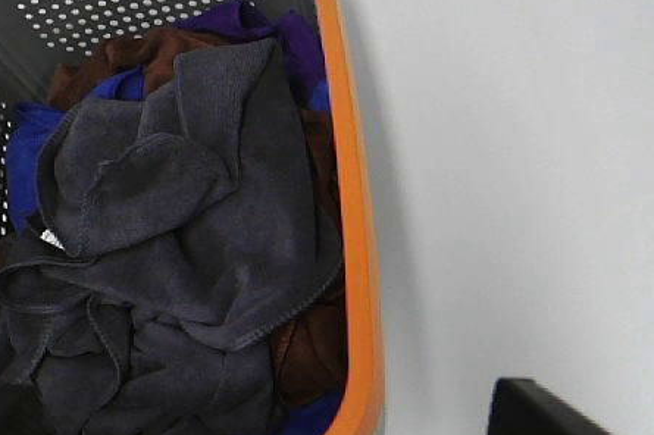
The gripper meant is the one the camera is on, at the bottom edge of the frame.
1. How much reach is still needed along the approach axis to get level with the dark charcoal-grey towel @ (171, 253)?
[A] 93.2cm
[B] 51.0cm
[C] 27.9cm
[C] 27.9cm
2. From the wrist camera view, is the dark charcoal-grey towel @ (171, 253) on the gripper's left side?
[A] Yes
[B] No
[A] Yes
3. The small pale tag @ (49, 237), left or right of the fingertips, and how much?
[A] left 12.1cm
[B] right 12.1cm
[A] left 12.1cm
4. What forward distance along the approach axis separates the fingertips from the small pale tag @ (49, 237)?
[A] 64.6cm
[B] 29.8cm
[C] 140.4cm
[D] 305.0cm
[B] 29.8cm
